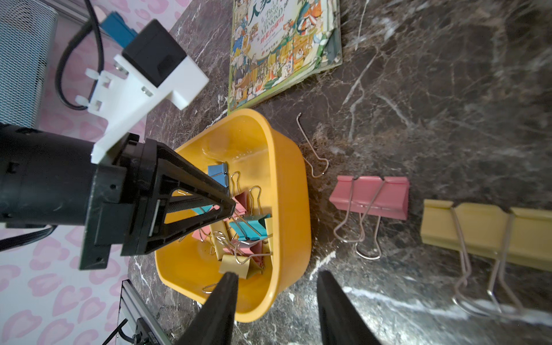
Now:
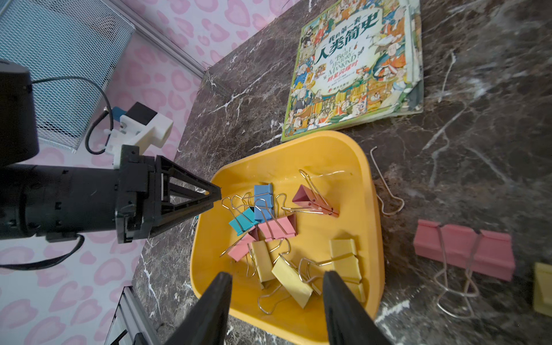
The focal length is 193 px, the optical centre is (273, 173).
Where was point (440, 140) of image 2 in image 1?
[357, 91]
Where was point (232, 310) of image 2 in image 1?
[187, 290]
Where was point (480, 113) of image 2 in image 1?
[389, 56]
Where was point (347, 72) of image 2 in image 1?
[275, 30]
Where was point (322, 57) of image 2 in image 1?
[254, 15]
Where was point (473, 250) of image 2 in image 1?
[375, 198]
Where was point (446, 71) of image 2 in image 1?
[361, 13]
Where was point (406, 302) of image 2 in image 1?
[333, 252]
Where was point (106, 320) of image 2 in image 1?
[113, 312]
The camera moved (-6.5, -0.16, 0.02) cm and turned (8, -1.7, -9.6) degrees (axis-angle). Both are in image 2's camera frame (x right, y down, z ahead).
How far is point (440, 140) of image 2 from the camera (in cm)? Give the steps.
Same point in image 1: (357, 91)
Lens distortion: small, but non-square pixels can throw off triangulation
Depth by eye ≈ 17.7 cm
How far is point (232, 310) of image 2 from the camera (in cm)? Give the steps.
Same point in image 1: (187, 290)
Lens distortion: small, but non-square pixels can throw off triangulation
Depth by eye ≈ 19.0 cm
